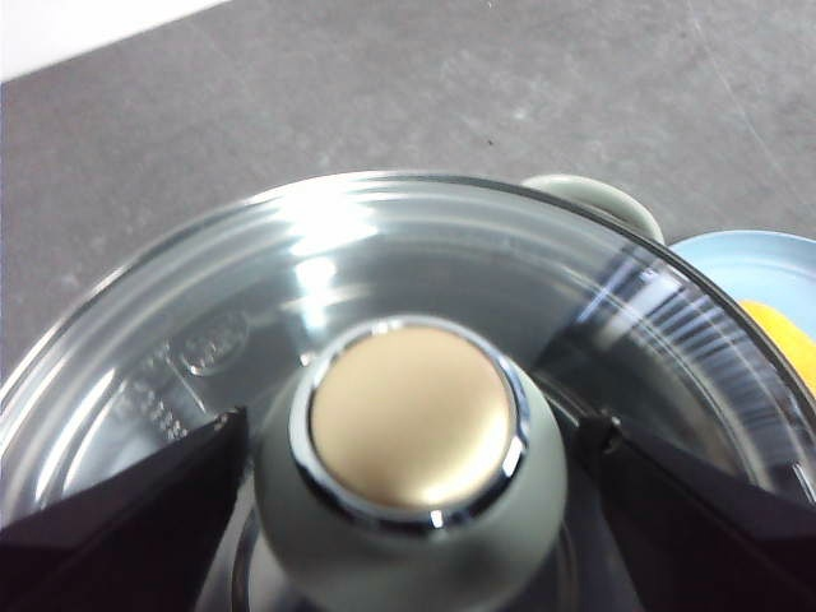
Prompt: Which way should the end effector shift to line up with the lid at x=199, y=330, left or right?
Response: left

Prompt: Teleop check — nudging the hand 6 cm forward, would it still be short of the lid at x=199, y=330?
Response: Yes

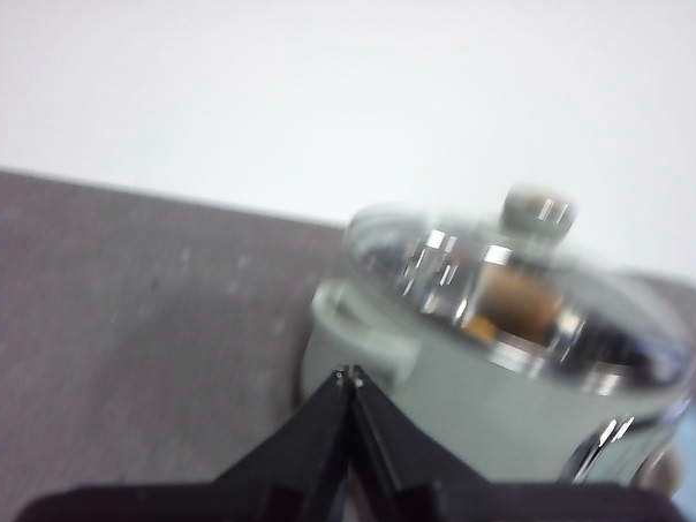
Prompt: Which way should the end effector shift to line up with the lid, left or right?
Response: right

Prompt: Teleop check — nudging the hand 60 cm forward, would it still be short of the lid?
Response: No

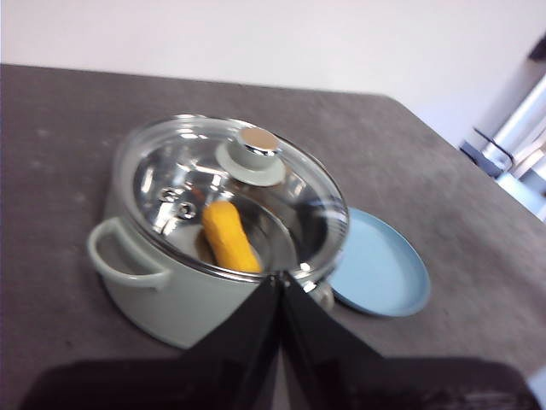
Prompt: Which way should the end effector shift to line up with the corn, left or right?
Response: left

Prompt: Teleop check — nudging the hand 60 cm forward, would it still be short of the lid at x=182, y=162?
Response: No

